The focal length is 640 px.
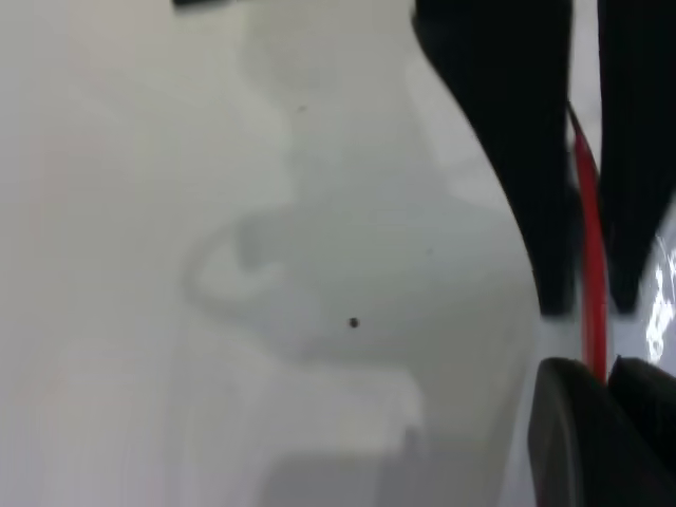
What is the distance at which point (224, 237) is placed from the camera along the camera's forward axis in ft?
0.98

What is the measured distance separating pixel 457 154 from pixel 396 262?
0.07 m

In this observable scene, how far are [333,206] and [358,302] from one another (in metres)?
0.05

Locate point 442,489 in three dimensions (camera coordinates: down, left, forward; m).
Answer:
(0.093, -0.039, 0.265)

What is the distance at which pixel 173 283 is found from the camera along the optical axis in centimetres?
29.2

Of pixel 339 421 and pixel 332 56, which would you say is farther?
pixel 332 56

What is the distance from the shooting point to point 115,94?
326 millimetres

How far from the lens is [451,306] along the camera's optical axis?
0.29 m

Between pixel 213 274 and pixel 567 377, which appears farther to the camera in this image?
pixel 213 274

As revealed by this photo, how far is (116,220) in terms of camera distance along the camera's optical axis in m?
0.30

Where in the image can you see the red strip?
[589, 254]

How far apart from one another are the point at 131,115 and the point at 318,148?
0.09m

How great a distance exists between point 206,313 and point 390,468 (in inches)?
4.07

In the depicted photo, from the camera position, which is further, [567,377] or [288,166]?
[288,166]

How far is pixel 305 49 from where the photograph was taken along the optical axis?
336 millimetres

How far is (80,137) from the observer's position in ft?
1.04

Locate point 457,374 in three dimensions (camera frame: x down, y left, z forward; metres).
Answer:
(0.049, -0.049, 0.279)

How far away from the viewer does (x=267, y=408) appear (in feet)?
0.90
